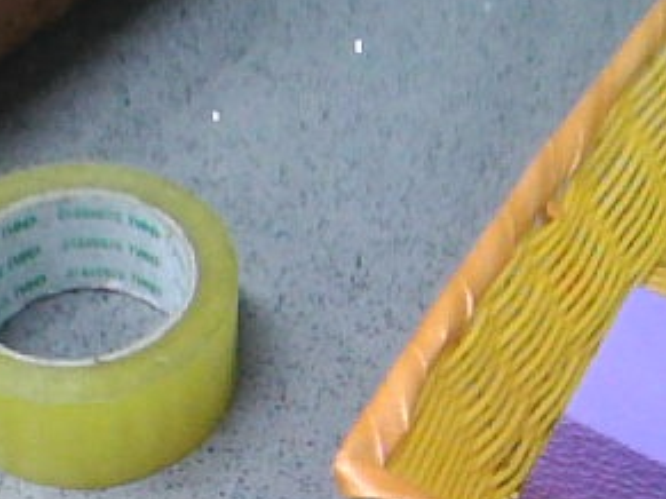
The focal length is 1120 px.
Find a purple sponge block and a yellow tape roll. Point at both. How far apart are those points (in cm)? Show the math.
Purple sponge block: at (664, 472), depth ≈ 29.9 cm
Yellow tape roll: at (44, 232), depth ≈ 40.8 cm
Difference in the image plane ≈ 19.7 cm
Depth difference = 40.8 - 29.9 = 10.9 cm
Straight-line distance = √(difference in the image plane² + depth difference²) = √(19.7² + 10.9²) = 22.5 cm
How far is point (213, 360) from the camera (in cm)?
36.7
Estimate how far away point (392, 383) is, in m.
0.320
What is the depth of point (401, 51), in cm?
53.1
